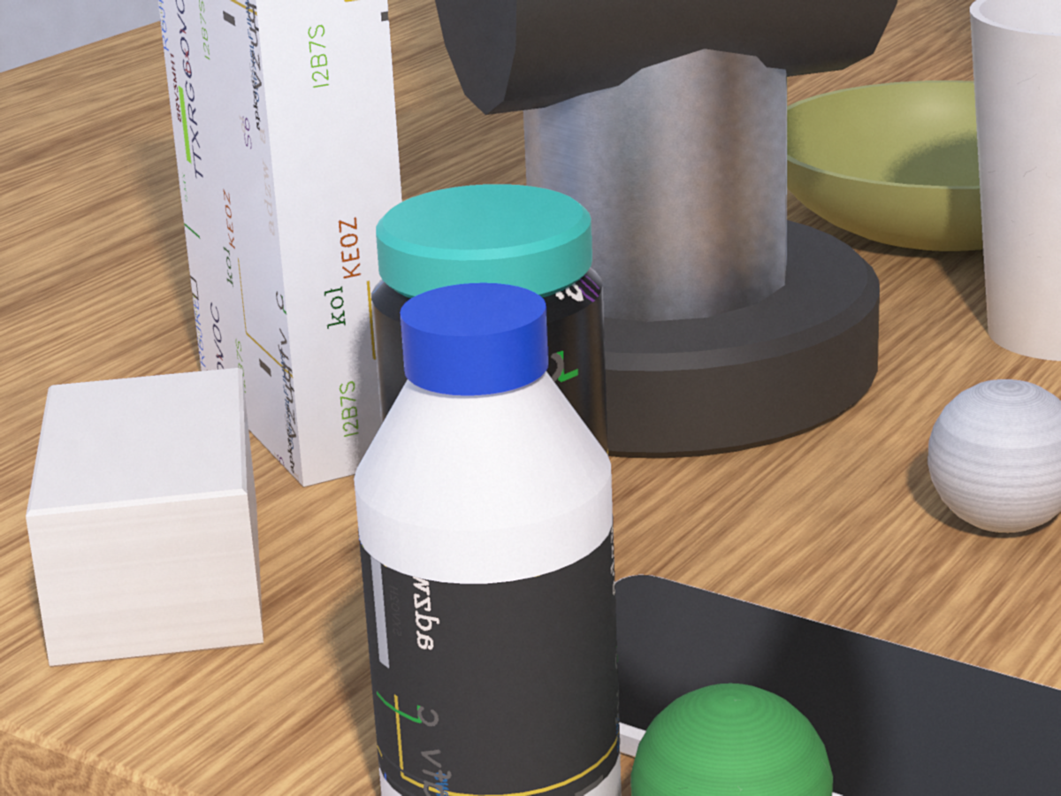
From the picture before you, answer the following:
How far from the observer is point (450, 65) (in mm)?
1085

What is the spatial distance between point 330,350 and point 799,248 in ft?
0.58

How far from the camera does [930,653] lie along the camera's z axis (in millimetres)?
518

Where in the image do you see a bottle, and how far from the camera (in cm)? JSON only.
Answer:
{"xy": [488, 563], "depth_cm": 42.5}

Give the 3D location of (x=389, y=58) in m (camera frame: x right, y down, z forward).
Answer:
(-0.040, -0.097, 0.600)

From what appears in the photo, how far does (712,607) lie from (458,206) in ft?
0.40

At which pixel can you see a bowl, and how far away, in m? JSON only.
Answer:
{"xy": [895, 151], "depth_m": 0.872}

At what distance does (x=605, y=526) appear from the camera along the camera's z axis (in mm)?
441

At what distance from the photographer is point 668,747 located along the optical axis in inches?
17.08

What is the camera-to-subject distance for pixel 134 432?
0.57m

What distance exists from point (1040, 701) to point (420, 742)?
15.1 centimetres

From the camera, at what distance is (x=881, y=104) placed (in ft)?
2.88

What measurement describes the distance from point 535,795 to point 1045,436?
19.6 cm

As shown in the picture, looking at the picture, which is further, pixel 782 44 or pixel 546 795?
pixel 782 44

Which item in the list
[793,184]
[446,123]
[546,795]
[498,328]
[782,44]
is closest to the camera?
[498,328]

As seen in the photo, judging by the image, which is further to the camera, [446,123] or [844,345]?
[446,123]

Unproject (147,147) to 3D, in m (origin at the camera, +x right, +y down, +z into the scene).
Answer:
(-0.178, -0.117, 0.975)

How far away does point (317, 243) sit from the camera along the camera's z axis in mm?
610

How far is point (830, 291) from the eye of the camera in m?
0.67
